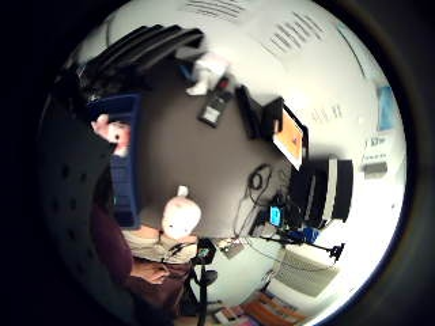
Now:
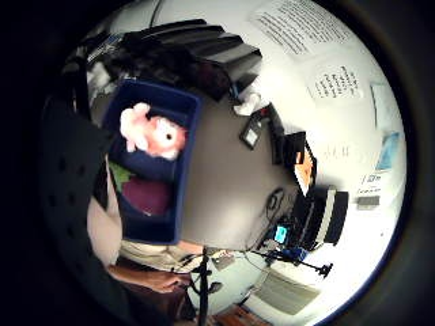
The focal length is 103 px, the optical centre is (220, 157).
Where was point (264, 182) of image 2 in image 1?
[243, 161]
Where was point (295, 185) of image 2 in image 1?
[283, 159]
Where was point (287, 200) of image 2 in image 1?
[277, 177]
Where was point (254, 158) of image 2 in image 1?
[223, 136]
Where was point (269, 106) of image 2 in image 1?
[230, 78]
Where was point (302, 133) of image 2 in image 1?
[279, 100]
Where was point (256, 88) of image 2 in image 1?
[203, 65]
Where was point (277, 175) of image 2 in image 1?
[259, 151]
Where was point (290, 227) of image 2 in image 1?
[284, 207]
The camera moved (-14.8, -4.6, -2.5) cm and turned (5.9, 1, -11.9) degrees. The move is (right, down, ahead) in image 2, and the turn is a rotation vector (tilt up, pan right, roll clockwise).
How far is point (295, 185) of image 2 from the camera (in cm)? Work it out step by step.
Match in image 1: (283, 159)
Lens distortion: too large to triangulate
Estimated depth ≈ 66.3 cm
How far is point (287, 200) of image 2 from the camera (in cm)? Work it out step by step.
Match in image 1: (277, 177)
Lens distortion: too large to triangulate
Estimated depth ≈ 59.7 cm
